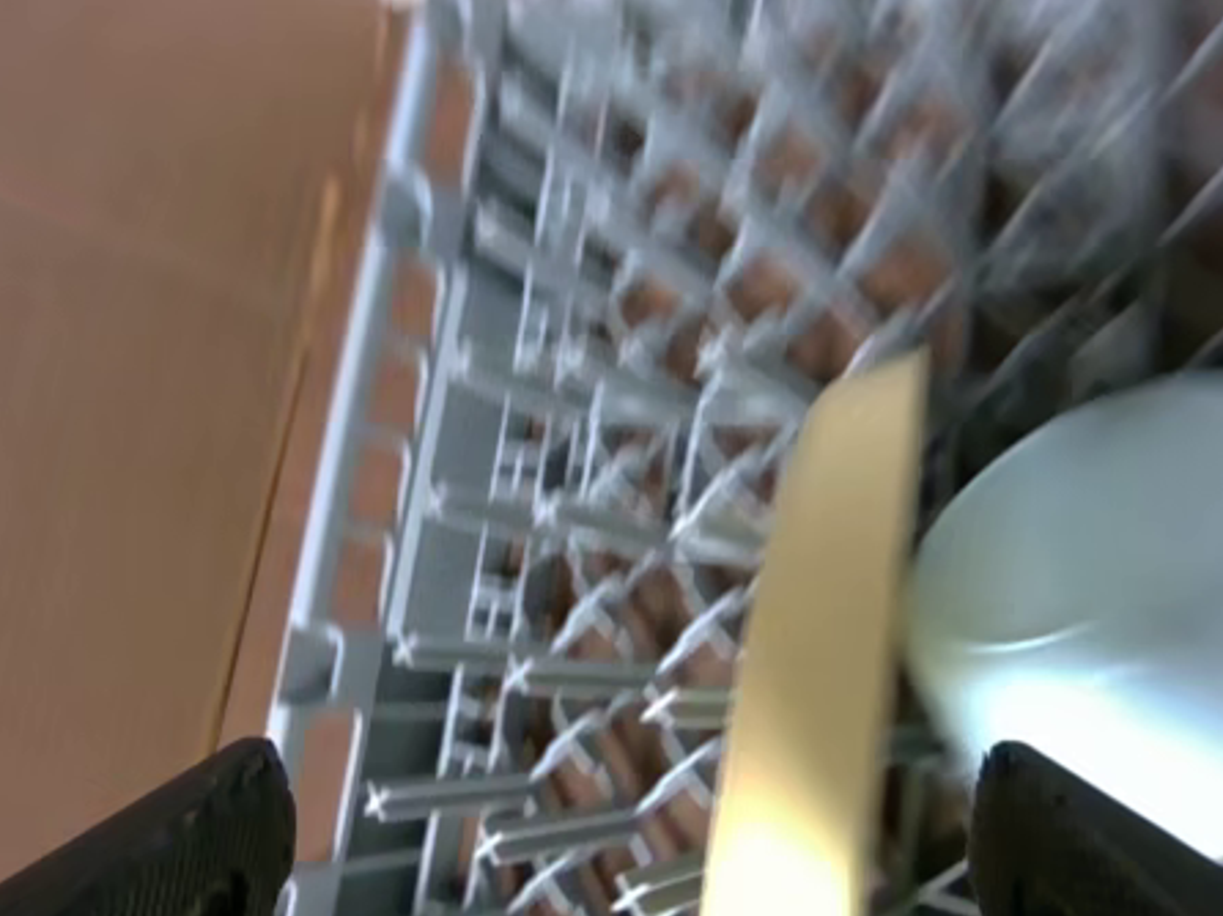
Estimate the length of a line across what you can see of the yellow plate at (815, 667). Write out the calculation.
True size ≈ 2.7 cm
Opposite edges: (742, 652), (892, 670)
Apparent size = √((892 − 742)² + (670 − 652)²) = 151 px
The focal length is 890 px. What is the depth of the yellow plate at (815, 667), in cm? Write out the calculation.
Depth = focal length × true size ÷ apparent size = 890 × 2.7 ÷ 151 = 15.9 cm
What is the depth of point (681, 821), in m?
0.326
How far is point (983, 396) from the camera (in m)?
0.297
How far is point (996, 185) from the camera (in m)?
0.313
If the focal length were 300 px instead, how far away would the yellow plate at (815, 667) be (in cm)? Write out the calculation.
Depth = focal length × true size ÷ apparent size = 300 × 2.7 ÷ 151 = 5.4 cm
